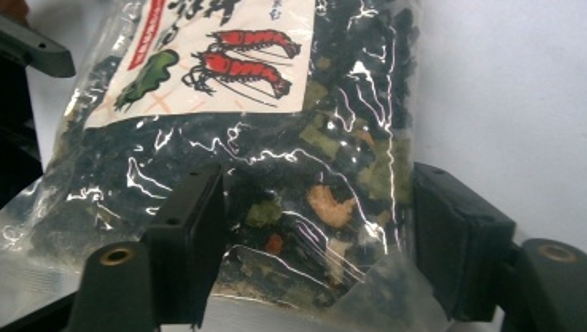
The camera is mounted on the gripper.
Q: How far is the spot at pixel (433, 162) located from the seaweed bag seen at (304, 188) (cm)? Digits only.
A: 5.1
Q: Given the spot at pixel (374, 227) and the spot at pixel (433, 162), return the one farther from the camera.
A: spot at pixel (433, 162)
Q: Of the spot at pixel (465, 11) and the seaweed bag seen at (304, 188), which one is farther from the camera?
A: spot at pixel (465, 11)
